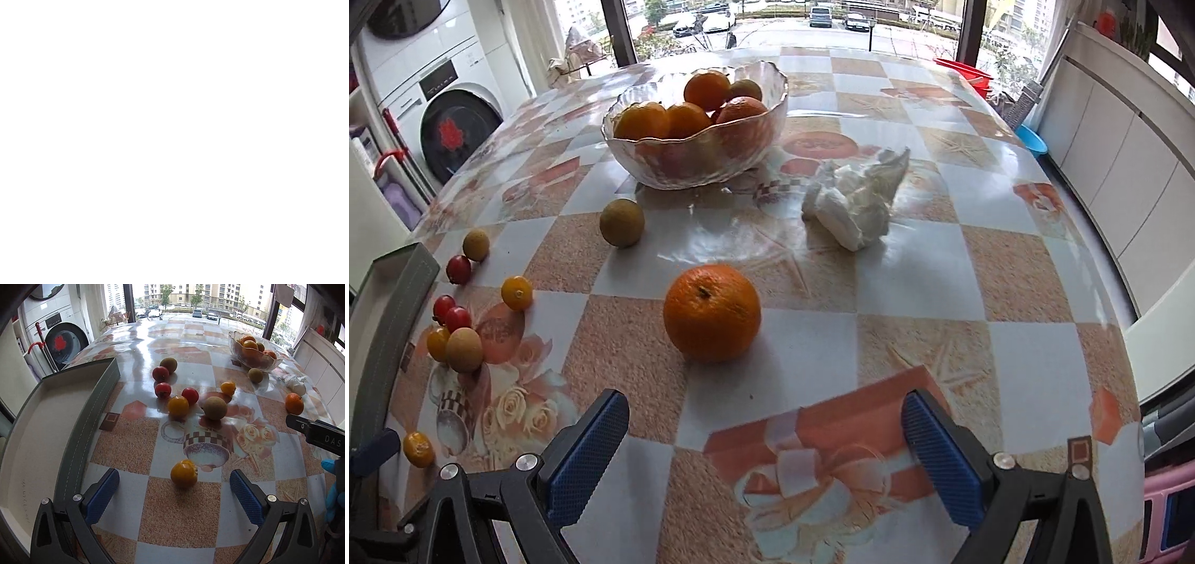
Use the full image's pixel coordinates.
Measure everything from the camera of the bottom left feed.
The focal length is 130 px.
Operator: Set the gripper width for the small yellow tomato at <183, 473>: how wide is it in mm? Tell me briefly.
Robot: Roughly 21 mm.
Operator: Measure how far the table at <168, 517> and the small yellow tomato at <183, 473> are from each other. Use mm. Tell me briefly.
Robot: About 42 mm, straight-line.
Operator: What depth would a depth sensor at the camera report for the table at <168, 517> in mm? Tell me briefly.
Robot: That's 94 mm.
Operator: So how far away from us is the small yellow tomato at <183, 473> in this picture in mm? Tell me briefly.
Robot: It's 94 mm away.
